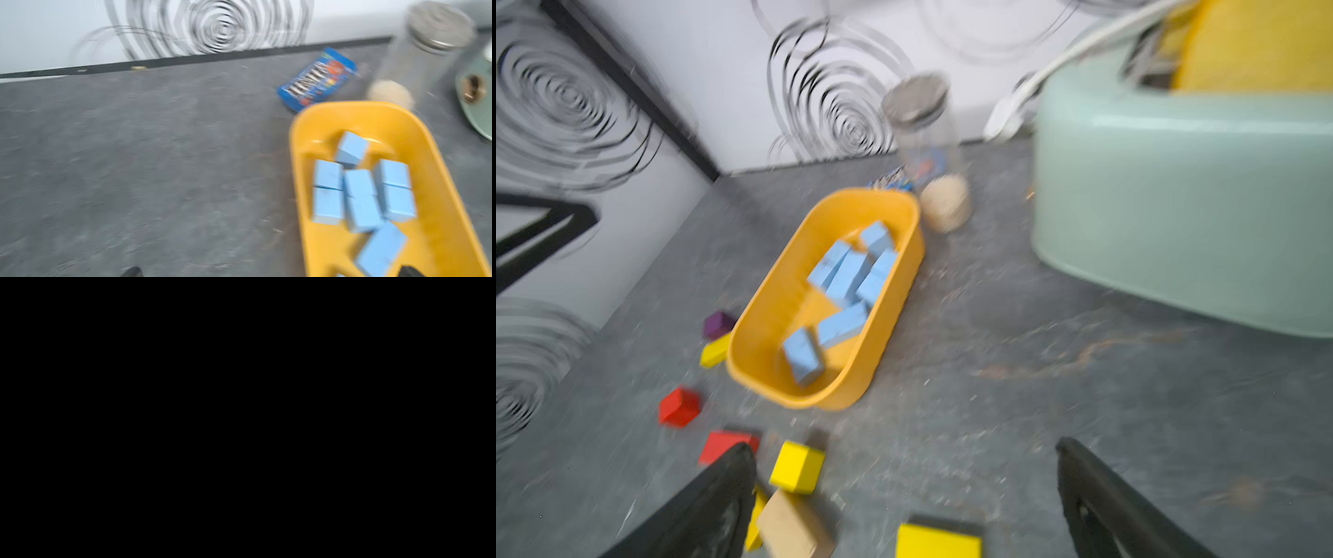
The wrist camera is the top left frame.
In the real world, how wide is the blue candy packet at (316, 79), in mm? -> Around 58 millimeters, I'd say.
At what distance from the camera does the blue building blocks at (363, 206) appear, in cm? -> I'd estimate 29.8 centimeters.
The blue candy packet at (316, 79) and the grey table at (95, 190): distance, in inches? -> Close to 13.0 inches.
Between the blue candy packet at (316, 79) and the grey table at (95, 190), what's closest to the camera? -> The nearer one is the grey table.
